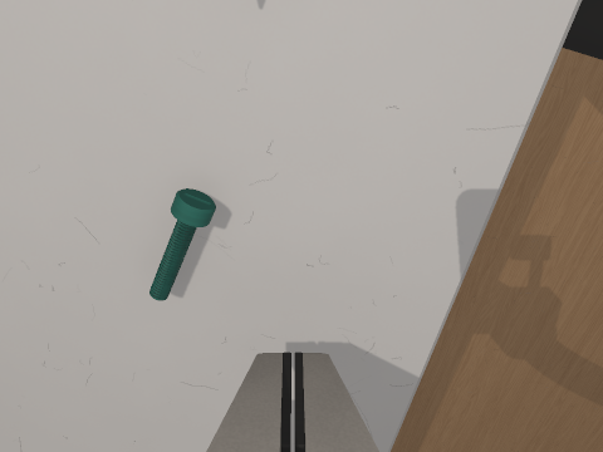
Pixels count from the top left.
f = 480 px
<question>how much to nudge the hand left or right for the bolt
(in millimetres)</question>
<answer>28 millimetres to the left</answer>
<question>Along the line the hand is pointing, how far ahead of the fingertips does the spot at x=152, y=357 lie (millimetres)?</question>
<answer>16 millimetres</answer>
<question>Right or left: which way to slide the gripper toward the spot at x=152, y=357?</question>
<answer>left</answer>
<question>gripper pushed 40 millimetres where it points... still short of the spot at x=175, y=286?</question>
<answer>no</answer>
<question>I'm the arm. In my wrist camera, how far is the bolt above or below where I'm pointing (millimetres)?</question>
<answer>46 millimetres up</answer>
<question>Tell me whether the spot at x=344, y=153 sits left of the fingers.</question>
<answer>no</answer>
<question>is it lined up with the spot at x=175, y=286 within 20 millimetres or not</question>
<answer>no</answer>
